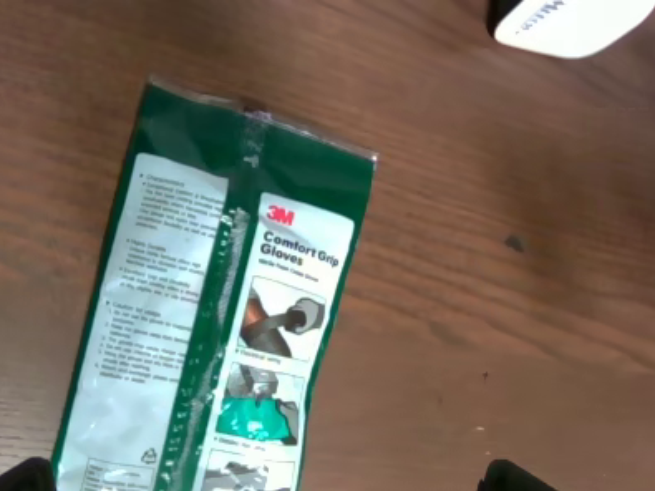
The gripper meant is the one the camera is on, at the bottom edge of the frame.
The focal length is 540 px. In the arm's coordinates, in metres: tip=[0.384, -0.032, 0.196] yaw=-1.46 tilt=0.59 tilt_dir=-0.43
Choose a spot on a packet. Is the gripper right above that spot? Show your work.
Packet: at (242, 196)
Spot straight below the gripper: (138, 378)
Gap right in the image: about 0.054 m
Gap up in the image: about 0.098 m
Image right, in the arm's axes = (cos(yaw), sin(yaw)) = (cos(-1.46), sin(-1.46)) = (0.111, -0.994)
Image up, in the arm's axes = (-sin(yaw), cos(yaw)) = (0.994, 0.111)
Move = gap right * image right + gap up * image up = 0.054 * (0.111, -0.994) + 0.098 * (0.994, 0.111) = (0.103, -0.043) m
Goal = tip + move = (0.384, -0.032) + (0.103, -0.043) = (0.487, -0.075) m
Distance to move = sqrt(0.103^2 + (-0.043)^2) = 0.112 m
Lined up (within 0.02 m)? 0.112 >= 0.02, so no
